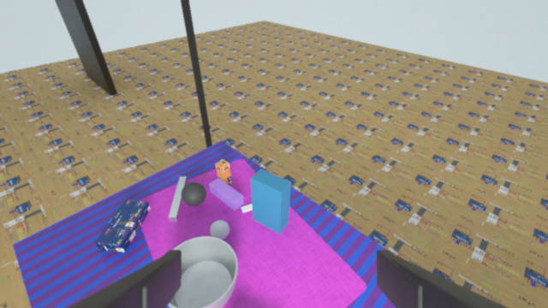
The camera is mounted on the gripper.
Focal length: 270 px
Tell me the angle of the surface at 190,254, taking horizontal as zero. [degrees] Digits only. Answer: 76
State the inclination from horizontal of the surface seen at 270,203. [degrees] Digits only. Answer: 90
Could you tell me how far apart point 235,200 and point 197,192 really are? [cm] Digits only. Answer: 8.6
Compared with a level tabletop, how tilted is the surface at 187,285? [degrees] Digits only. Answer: 0
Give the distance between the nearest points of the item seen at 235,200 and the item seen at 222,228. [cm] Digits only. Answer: 5.2
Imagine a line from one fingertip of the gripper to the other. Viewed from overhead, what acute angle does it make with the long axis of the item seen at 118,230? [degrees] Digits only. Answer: 84
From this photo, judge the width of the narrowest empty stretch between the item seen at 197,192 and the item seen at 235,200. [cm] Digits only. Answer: 1.7
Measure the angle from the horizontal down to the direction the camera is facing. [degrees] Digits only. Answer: 37
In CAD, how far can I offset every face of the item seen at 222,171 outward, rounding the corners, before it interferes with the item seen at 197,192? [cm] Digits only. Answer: 4.9
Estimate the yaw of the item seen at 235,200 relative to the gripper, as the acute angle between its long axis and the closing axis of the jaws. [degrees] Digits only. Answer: 42
